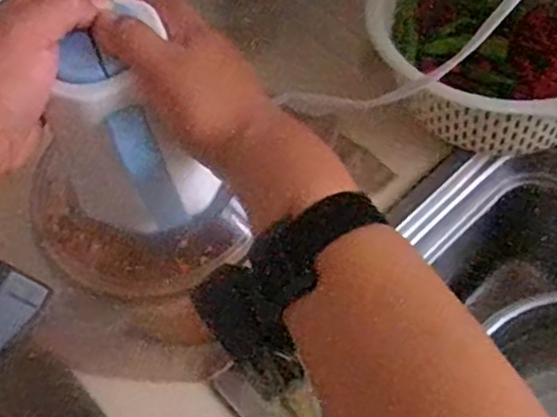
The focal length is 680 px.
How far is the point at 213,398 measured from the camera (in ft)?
1.792

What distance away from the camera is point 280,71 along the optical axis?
665 mm

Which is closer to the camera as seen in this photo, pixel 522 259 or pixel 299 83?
pixel 299 83

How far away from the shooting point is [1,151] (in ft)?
1.165

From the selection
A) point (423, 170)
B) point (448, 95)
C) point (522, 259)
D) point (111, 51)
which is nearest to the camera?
point (111, 51)

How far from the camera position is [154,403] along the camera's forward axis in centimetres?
55.3

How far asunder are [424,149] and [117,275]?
31.1cm

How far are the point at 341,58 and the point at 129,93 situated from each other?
332 millimetres

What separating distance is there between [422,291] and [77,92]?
8.08 inches

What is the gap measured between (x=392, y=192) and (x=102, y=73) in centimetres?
33.3

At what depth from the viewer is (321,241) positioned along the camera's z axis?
0.988 ft

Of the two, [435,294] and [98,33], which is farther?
[98,33]

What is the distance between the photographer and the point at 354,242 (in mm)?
298

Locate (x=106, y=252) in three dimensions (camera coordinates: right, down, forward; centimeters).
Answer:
(-11.4, 2.9, 46.5)

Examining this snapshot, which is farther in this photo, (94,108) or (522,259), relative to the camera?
(522,259)

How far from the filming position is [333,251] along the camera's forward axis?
298 millimetres

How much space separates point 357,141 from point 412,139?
0.170ft

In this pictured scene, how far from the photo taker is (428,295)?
0.290 metres

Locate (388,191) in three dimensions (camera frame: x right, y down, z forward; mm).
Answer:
(102, -16, 626)

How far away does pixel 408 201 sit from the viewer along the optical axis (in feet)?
2.042

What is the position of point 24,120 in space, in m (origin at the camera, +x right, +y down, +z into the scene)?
(-0.131, -0.046, 0.359)

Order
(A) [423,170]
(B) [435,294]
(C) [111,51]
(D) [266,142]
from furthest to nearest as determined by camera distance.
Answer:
1. (A) [423,170]
2. (C) [111,51]
3. (D) [266,142]
4. (B) [435,294]

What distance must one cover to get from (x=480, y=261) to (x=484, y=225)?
0.044 metres
